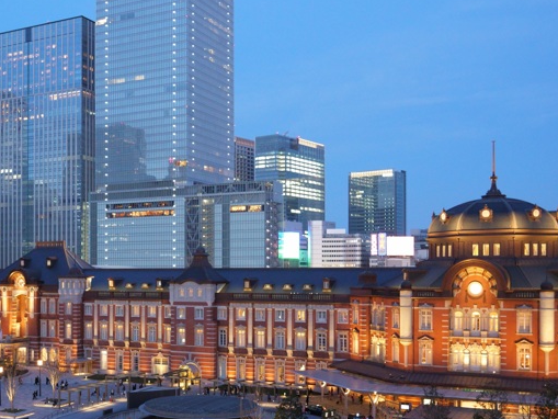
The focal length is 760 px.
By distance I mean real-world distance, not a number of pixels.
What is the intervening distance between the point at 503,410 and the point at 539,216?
22.8 metres

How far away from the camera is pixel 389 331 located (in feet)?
253

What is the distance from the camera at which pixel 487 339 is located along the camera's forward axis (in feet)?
239

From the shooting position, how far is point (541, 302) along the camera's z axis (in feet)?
236

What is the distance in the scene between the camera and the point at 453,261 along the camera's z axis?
3141 inches

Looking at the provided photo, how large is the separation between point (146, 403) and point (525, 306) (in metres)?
35.3

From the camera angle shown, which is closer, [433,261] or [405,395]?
[405,395]

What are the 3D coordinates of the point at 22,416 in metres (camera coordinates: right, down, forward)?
(-23.28, 18.83, 66.18)

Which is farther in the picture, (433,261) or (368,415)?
(433,261)

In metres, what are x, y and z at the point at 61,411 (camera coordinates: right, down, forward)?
(-20.89, 19.55, 70.70)

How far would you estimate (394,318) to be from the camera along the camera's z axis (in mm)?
76706

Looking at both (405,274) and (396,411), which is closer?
(396,411)

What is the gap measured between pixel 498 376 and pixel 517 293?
7805mm

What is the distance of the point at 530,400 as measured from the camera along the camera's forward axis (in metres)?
66.0

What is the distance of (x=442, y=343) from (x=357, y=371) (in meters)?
8.32

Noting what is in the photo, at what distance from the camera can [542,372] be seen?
233 ft

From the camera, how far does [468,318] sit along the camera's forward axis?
73.8 meters

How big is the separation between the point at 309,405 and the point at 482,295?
19.0 meters

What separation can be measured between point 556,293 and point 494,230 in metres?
10.4

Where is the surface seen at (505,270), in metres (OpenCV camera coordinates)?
(20.65, 5.77, 73.78)

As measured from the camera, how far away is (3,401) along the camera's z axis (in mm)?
75007
